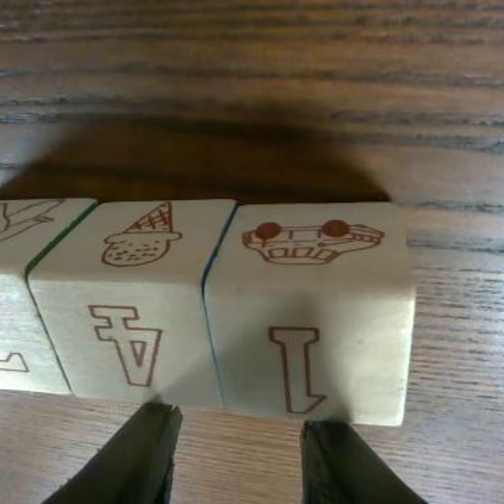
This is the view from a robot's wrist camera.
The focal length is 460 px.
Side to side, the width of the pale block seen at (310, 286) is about 3 cm.
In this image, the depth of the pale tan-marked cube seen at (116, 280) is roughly 7 cm.
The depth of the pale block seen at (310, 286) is 7 cm.
